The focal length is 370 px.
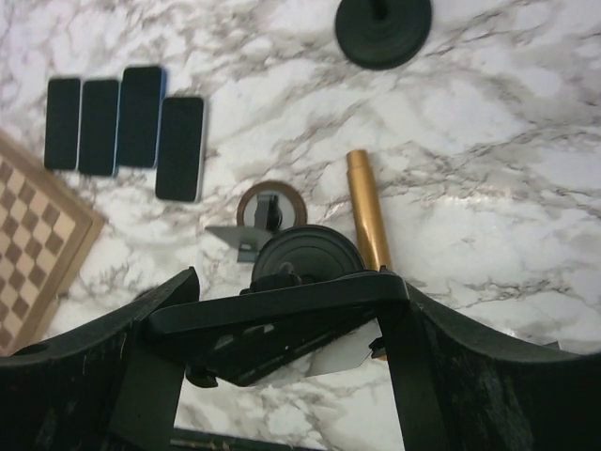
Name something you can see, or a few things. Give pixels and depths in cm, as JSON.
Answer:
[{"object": "black slab phone", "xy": [310, 296], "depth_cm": 10.7}, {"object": "brown round-based holder", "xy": [269, 201], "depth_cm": 44.7}]

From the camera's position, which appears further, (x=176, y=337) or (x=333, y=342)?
(x=333, y=342)

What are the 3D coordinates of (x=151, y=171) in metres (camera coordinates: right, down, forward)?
(-0.217, -0.080, 0.526)

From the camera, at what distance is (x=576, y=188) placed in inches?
14.81

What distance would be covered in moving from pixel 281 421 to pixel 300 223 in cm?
25.6

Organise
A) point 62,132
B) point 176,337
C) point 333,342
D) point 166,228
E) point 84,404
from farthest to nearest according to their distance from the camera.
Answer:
point 62,132 → point 166,228 → point 333,342 → point 176,337 → point 84,404

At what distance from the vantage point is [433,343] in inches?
3.33

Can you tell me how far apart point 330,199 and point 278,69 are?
181 millimetres

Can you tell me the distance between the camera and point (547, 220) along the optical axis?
1.258 feet

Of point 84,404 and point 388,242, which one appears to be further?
point 388,242

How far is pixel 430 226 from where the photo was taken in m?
0.418

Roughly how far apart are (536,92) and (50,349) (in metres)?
0.465

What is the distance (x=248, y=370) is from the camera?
147 millimetres

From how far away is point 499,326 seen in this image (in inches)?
15.63

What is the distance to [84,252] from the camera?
0.553 meters

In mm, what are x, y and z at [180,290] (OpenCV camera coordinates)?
(-41, 21, 125)

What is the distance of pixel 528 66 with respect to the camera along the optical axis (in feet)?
1.276

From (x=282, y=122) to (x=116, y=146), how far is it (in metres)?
0.254
